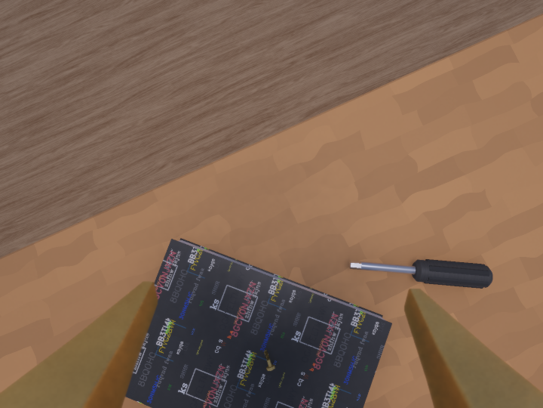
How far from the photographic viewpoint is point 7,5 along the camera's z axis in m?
1.225

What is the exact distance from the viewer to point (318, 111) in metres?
1.165

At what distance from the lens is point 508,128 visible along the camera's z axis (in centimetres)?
35.4

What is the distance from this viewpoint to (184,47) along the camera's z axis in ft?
3.921

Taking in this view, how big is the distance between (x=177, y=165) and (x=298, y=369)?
949 mm

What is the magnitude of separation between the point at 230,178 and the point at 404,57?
103.2 cm

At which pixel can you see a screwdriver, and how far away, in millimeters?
[436, 272], 326 millimeters

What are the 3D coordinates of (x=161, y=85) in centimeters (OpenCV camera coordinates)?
(-35.4, -38.3, 118.8)

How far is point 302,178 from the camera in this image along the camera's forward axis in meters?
0.356

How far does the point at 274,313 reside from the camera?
0.318 meters

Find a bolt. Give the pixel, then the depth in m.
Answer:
(268, 362), 0.310 m

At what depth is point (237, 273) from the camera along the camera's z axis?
32.1 centimetres

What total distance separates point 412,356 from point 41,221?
3.924 ft

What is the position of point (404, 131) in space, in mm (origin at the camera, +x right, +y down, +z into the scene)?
(129, -71, 357)

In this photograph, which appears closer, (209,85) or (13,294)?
(13,294)

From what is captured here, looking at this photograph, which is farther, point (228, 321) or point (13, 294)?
point (13, 294)

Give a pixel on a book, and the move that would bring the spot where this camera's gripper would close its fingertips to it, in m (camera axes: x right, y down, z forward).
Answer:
(234, 332), offset (-0.035, 0.076, 0.176)

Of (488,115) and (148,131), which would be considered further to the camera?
(148,131)

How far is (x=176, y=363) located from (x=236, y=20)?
1146 millimetres

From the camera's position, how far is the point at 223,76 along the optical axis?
46.60 inches
